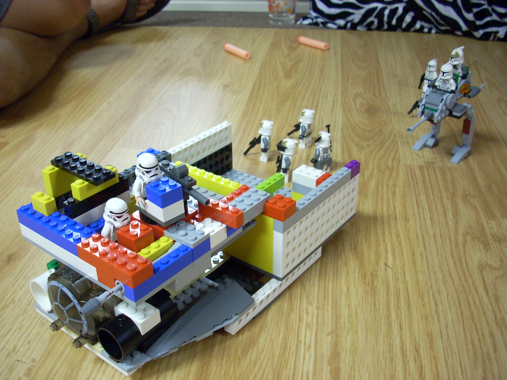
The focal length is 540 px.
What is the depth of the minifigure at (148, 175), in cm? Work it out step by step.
Edges: (152, 153), (143, 207)
Real size ≈ 3.4 cm
Apparent size = sqrt((152 - 143)^2 + (207 - 153)^2) = 55 px
Depth = focal length * real size / apparent size = 540 * 3.4 / 55 = 33.4 cm
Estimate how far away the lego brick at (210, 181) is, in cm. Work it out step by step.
Edges: (185, 164), (241, 184)
Real size ≈ 4.4 cm
Apparent size = sqrt((241 - 185)^2 + (184 - 164)^2) = 59 px
Depth = focal length * real size / apparent size = 540 * 4.4 / 59 = 40.3 cm
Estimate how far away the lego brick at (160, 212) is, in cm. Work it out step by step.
Edges: (137, 209), (184, 209)
Real size ≈ 3.0 cm
Apparent size = 184 - 137 = 47 px
Depth = focal length * real size / apparent size = 540 * 3.0 / 47 = 34.5 cm
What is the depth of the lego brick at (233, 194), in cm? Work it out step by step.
Edges: (223, 201), (247, 186)
Real size ≈ 2.0 cm
Apparent size = sqrt((247 - 223)^2 + (201 - 186)^2) = 28 px
Depth = focal length * real size / apparent size = 540 * 2.0 / 28 = 38.6 cm
